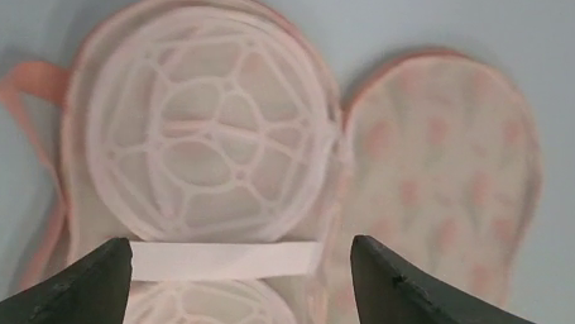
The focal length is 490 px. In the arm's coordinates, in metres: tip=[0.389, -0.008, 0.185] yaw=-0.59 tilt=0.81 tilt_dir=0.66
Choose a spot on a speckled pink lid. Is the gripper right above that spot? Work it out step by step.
Speckled pink lid: at (444, 185)
Where the gripper would land: (158, 184)
Offset right in the image ~ 0.221 m
Offset up in the image ~ -0.011 m
Image right, in the arm's axes = (cos(yaw), sin(yaw)) = (cos(-0.59), sin(-0.59)) = (0.831, -0.556)
Image up, in the arm's axes = (-sin(yaw), cos(yaw)) = (0.556, 0.831)
Move = offset right * image right + offset up * image up = 0.221 * (0.831, -0.556) + (-0.011) * (0.556, 0.831) = (0.178, -0.132) m
Goal = tip + move = (0.389, -0.008) + (0.178, -0.132) = (0.567, -0.140) m
Length of the move = sqrt(0.178**2 + (-0.132)**2) = 0.222 m
Lined up (within 0.02 m)? 0.222 >= 0.02, so no
